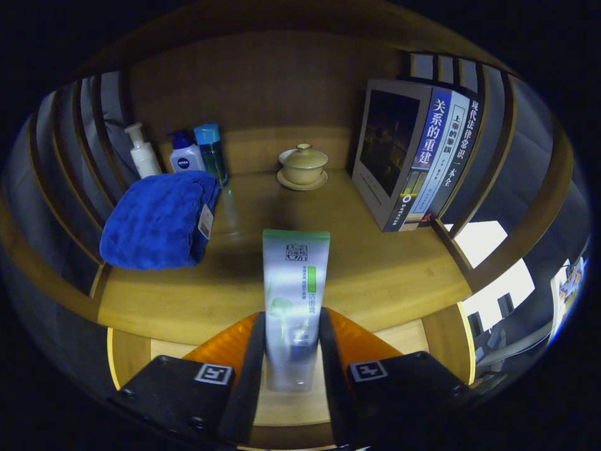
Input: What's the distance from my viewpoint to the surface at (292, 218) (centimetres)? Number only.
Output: 31.3
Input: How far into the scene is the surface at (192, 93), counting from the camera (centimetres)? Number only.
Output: 25.0
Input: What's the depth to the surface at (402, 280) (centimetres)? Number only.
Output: 23.2
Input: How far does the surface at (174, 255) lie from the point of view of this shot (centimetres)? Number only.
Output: 20.3
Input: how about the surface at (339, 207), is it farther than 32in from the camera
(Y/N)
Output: N.
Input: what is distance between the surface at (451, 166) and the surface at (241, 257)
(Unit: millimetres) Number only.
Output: 314
